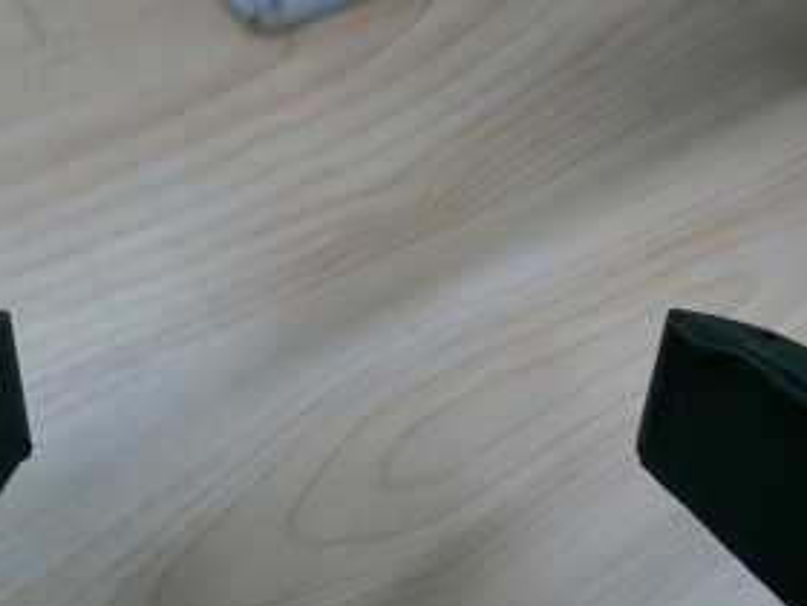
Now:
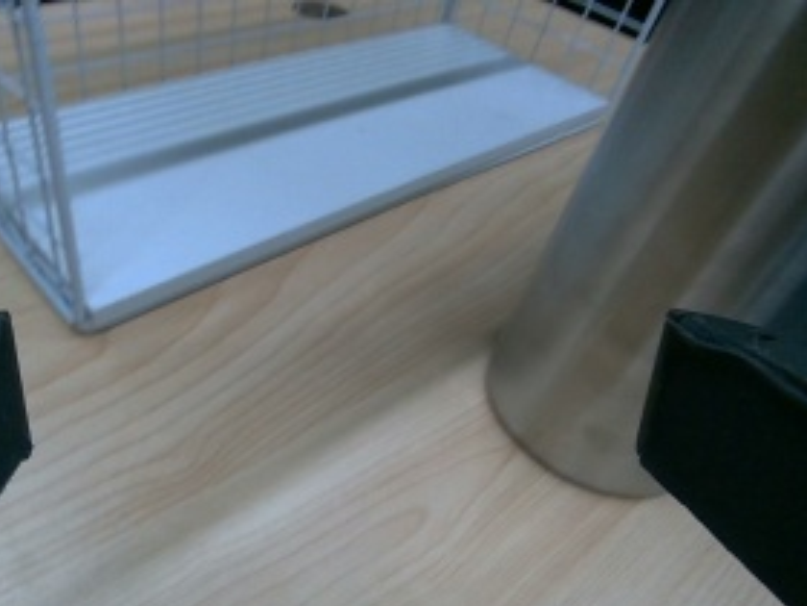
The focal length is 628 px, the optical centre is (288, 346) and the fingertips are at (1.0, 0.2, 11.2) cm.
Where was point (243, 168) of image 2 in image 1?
out of view
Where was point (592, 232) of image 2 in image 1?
out of view
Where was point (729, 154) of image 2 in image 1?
out of view
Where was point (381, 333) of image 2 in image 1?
[677, 43]
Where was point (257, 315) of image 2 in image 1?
[497, 16]
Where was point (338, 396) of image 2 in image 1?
[619, 123]
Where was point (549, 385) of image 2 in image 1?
out of view
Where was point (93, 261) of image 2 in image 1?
out of view
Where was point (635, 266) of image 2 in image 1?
out of view
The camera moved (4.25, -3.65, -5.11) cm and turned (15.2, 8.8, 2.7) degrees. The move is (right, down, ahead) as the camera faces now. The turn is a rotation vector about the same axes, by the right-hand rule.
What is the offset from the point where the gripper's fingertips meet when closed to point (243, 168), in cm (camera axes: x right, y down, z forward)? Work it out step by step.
Same point in image 1: out of view, so can't triangulate
Depth ≈ 32.1 cm
Right of the camera = (x − centre x) × depth / focal length = (243 − 288) × 32.1 / 628 = -2.3 cm
Down from the camera = (y − centre y) × depth / focal length = (168 − 346) × 32.1 / 628 = -9.1 cm
Offset = (right, down, depth) − fingertips = (-2.3, -9.1, 32.1) − (1.0, 0.2, 11.2) = (-3.3, -9.3, 20.9) cm
Between the fingers? no
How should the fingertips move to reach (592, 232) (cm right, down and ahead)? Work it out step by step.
Same point in image 1: out of view, so can't triangulate
Depth ≈ 19.8 cm
Right of the camera = (x − centre x) × depth / focal length = (592 − 288) × 19.8 / 628 = 9.6 cm
Down from the camera = (y − centre y) × depth / focal length = (232 − 346) × 19.8 / 628 = -3.6 cm
Offset = (right, down, depth) − fingertips = (9.6, -3.6, 19.8) − (1.0, 0.2, 11.2) = (8.6, -3.8, 8.6) cm
Between the fingers? no
